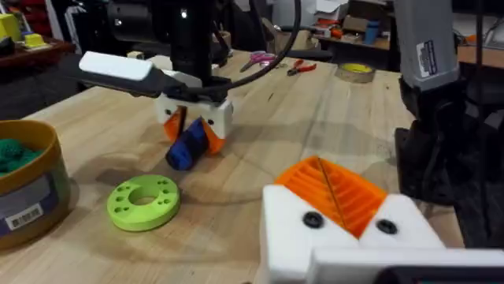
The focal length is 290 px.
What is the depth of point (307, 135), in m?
0.548
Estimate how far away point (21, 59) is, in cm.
120.7
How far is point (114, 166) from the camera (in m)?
0.450
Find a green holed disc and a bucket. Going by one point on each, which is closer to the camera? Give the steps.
Green holed disc: pixel (144, 199), depth ≈ 38.7 cm
Bucket: pixel (34, 185), depth ≈ 30.2 cm
Compare the depths: 30.2 < 38.7
Answer: bucket
